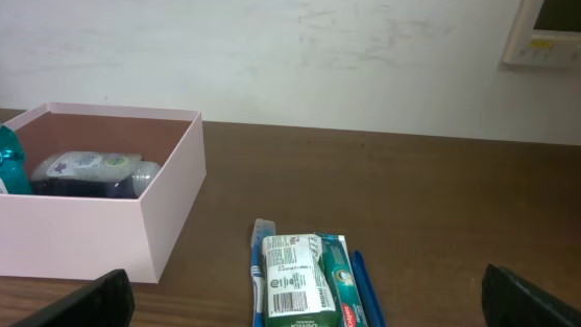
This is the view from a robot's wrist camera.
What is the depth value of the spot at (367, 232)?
14.9 inches
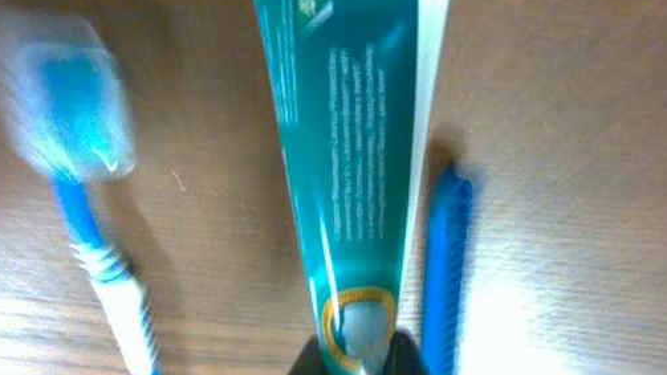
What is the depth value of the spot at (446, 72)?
4.7 inches
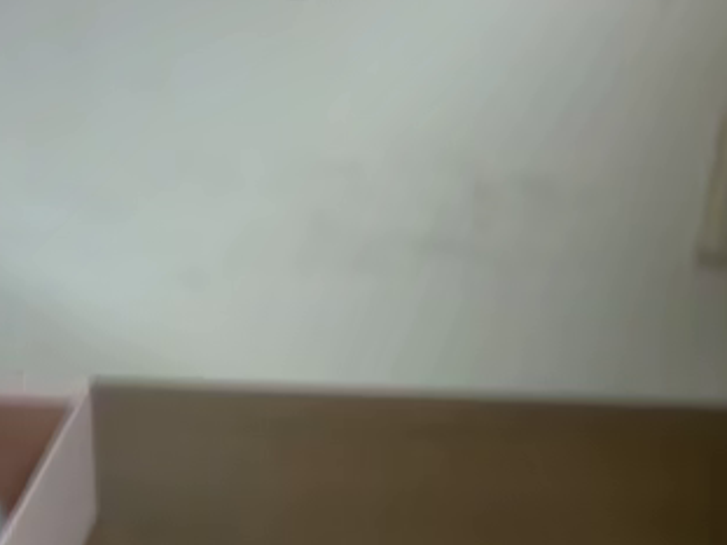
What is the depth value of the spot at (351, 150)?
23.6 inches
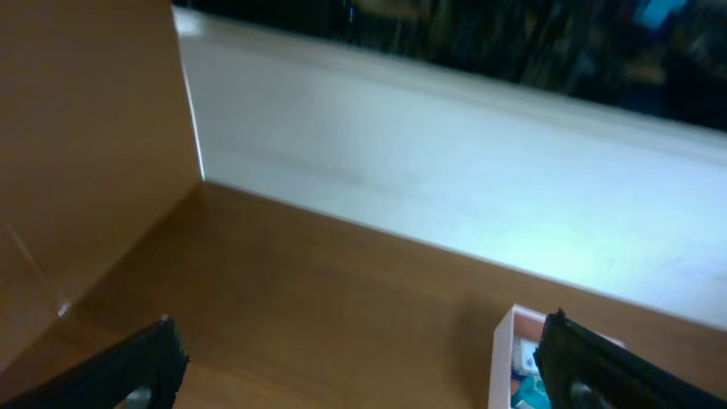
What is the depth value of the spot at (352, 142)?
29.9 inches
